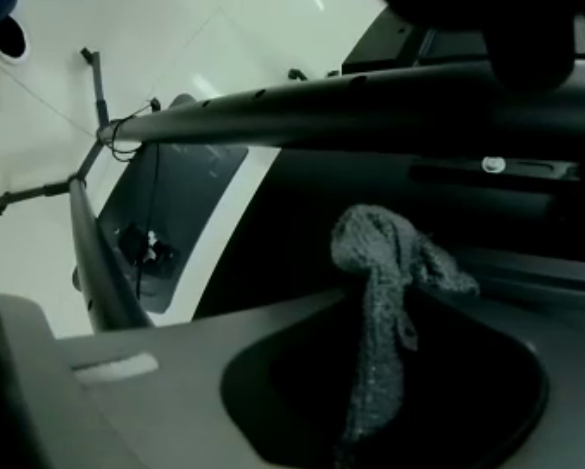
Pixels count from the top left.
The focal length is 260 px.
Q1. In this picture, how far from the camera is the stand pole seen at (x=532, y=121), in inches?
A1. Estimated at 2.7 in.

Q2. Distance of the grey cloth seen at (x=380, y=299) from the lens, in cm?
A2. Looks like 9.7 cm.

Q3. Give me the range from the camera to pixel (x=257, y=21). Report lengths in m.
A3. Looks like 1.176 m.

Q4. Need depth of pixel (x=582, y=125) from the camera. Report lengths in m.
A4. Around 0.055 m.

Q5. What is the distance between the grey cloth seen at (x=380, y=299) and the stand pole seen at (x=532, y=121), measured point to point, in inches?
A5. approx 3.9 in

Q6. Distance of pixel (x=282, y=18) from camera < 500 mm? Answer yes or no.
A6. No.

